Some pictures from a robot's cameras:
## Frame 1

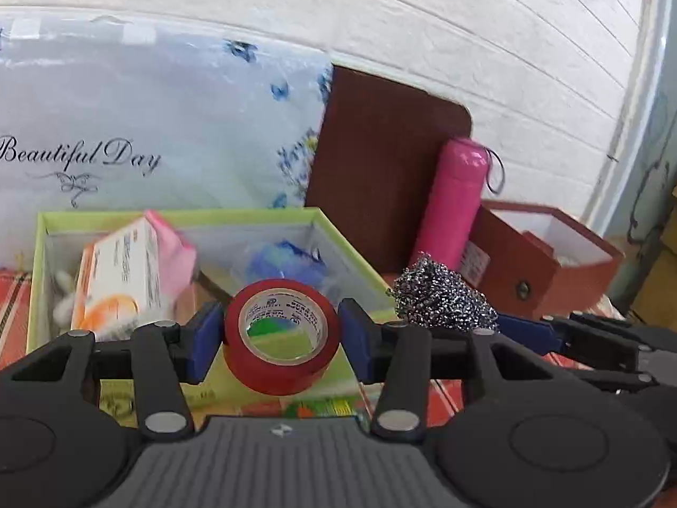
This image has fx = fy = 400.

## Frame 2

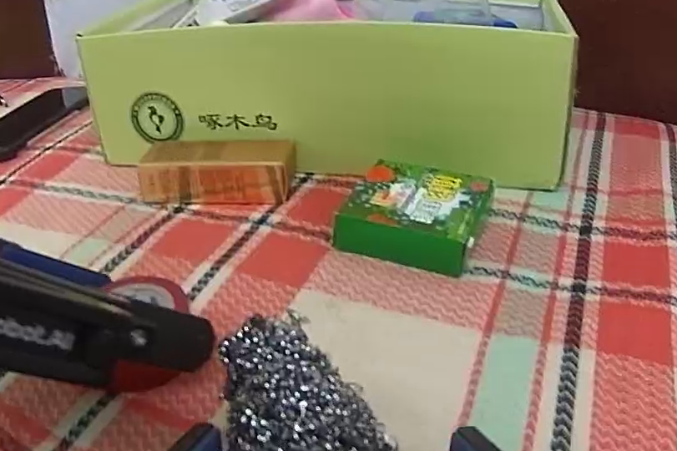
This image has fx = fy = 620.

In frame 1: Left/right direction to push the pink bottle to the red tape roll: left.
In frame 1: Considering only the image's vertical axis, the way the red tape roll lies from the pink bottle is down.
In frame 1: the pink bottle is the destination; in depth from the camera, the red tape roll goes farther
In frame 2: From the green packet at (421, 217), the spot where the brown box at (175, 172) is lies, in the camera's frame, 0.122 meters to the left, 0.030 meters up and 0.047 meters forward.
